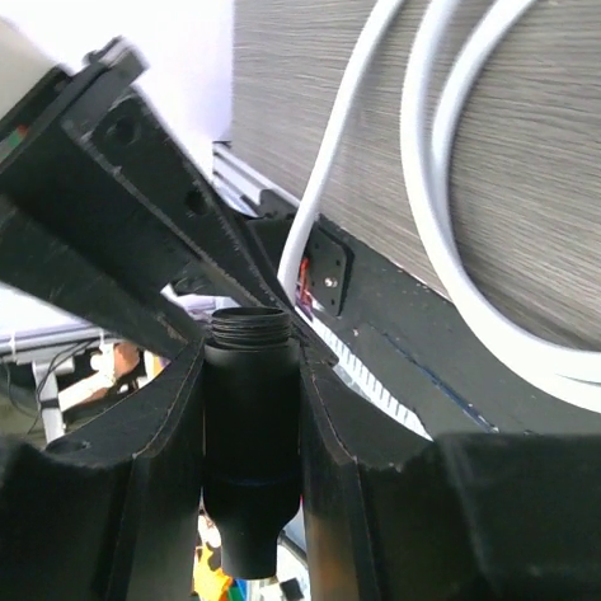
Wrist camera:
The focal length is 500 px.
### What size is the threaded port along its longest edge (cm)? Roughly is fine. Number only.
2

